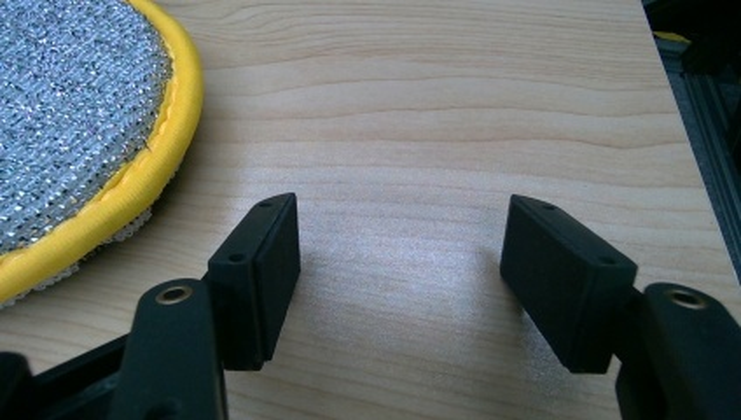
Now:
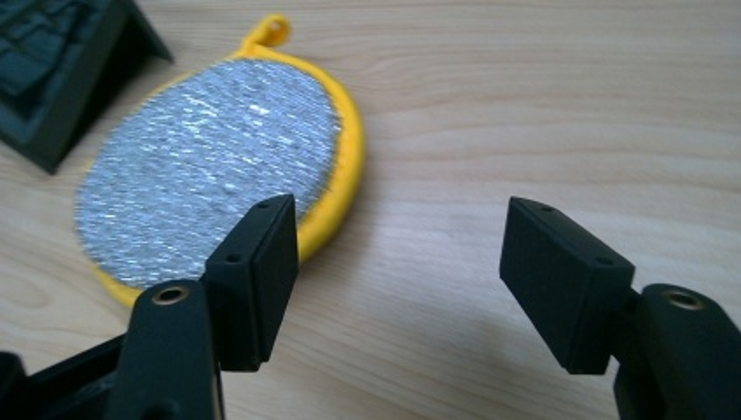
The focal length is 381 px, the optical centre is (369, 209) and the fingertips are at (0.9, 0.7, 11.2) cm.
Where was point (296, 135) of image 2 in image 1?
[100, 76]
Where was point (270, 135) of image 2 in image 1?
[61, 76]
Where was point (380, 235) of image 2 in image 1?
[227, 208]
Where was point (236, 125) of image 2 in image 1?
[12, 62]
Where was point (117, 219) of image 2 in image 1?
out of view
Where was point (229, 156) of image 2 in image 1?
[2, 103]
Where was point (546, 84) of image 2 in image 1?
[426, 39]
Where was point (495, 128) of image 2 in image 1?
[371, 84]
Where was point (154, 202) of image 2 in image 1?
out of view
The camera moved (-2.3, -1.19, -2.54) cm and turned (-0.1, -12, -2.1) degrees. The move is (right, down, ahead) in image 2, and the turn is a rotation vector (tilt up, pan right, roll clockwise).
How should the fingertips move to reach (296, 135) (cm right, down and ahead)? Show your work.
Match in image 1: (100, 76)
Lens distortion: small
Corrected for the turn = (100, 76) rotated by (0.1, 12, 2.1) degrees = (210, 83)
Disparity in x = 210 - 296 = -86 px
Pixels from centre = 210 - 369 = -159 px
Depth = (focal length * move right - pixels from centre * move ahead) / disparity = (381 * (-2.3) - (-159) * (-2.54)) / (-86) = (-876.3 - 403.86) / (-86) = -1280.16 / (-86) = 14.9 cm
Right of the camera = (x - centre x) * depth / focal length = (296 - 369) * 14.9 / 381 = -2.9 cm
Down from the camera = (y - centre y) * depth / focal length = (135 - 209) * 14.9 / 381 = -2.9 cm
Offset = (right, down, depth) - fingertips = (-2.9, -2.9, 14.9) - (0.9, 0.7, 11.2) = (-3.8, -3.6, 3.7) cm
Between the fingers? no
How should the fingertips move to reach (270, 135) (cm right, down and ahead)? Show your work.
Match in image 1: (61, 76)
Lens distortion: small
Corrected for the turn = (61, 76) rotated by (0.1, 12, 2.1) degrees = (179, 84)
Disparity in x = 179 - 270 = -91 px
Pixels from centre = 179 - 369 = -190 px
Depth = (focal length * move right - pixels from centre * move ahead) / disparity = (381 * (-2.3) - (-190) * (-2.54)) / (-91) = (-876.3 - 482.6) / (-91) = -1358.9 / (-91) = 14.9 cm
Right of the camera = (x - centre x) * depth / focal length = (270 - 369) * 14.9 / 381 = -3.9 cm
Down from the camera = (y - centre y) * depth / focal length = (135 - 209) * 14.9 / 381 = -2.9 cm
Offset = (right, down, depth) - fingertips = (-3.9, -2.9, 14.9) - (0.9, 0.7, 11.2) = (-4.8, -3.6, 3.7) cm
Between the fingers? no
